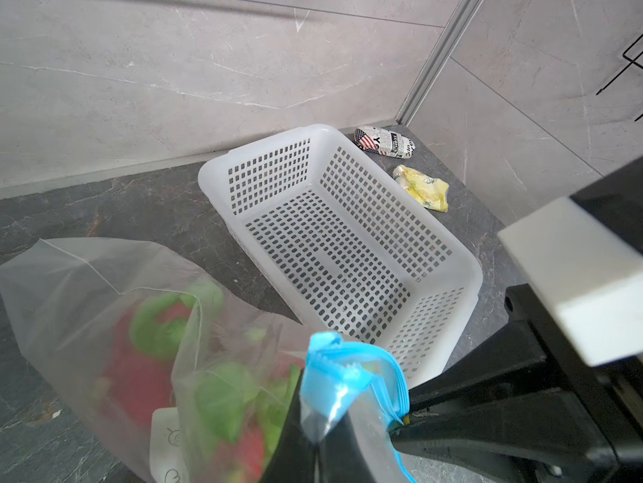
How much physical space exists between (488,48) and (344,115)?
0.374 m

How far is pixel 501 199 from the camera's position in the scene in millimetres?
730

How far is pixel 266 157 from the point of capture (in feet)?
1.297

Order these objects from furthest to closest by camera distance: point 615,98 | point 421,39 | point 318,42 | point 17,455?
point 421,39
point 615,98
point 318,42
point 17,455

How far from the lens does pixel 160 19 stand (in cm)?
32.8

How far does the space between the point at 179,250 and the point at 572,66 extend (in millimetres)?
816

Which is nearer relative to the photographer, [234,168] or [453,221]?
[234,168]

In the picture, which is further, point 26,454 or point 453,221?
point 453,221

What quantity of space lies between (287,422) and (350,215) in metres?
0.438

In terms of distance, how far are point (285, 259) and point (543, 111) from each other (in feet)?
2.172

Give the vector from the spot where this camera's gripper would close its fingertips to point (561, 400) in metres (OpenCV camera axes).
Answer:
(0.091, 0.009, 0.007)

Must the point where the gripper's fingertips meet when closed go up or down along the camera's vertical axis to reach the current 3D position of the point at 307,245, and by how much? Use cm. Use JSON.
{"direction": "up", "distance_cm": 4.1}

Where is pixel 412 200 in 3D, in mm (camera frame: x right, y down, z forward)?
(146, -63, 436)

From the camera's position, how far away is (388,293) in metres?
0.441

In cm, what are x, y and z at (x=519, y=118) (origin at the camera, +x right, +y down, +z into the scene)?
(47.5, -27.8, 64.7)

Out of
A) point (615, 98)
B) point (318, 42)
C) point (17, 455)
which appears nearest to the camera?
point (17, 455)

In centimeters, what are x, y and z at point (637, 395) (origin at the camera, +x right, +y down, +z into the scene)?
(11.4, 5.2, 10.2)

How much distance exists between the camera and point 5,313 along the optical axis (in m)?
0.282

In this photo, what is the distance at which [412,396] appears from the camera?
0.466ft

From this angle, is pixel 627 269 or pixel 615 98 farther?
pixel 615 98

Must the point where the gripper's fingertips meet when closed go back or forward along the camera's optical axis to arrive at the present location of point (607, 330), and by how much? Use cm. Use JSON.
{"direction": "back", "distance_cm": 3.0}

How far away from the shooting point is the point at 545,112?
0.607 metres

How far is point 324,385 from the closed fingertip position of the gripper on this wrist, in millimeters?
26

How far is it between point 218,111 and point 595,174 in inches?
30.64

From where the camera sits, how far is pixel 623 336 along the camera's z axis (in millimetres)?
68

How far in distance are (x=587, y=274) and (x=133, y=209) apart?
470mm

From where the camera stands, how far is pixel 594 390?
0.338ft
